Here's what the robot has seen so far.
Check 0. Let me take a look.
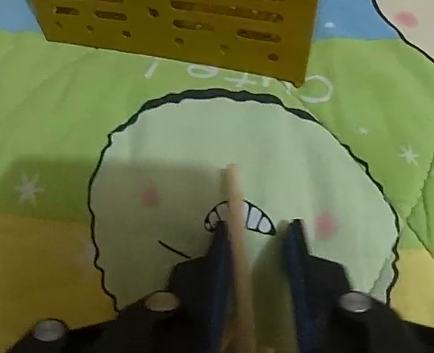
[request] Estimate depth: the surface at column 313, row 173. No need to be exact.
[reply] Looks like 14 cm.
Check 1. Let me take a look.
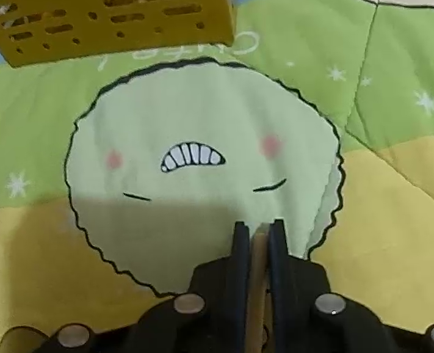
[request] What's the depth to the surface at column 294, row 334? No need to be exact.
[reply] Estimated at 7 cm.
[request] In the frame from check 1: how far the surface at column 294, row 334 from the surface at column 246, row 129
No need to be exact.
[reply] They're about 10 cm apart.
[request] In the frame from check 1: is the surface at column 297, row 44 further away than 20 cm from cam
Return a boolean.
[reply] false
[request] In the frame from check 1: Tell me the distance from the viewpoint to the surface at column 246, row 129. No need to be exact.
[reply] The depth is 15 cm.
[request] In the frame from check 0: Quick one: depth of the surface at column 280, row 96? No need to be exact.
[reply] Roughly 16 cm from the viewpoint.
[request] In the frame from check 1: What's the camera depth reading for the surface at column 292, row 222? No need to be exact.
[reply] About 13 cm from the camera.
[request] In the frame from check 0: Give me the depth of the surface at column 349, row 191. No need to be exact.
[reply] Its depth is about 13 cm.
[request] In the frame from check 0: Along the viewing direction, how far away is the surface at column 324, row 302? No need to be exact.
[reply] That's 8 cm.
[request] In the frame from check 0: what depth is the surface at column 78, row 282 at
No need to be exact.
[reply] Depth: 12 cm.
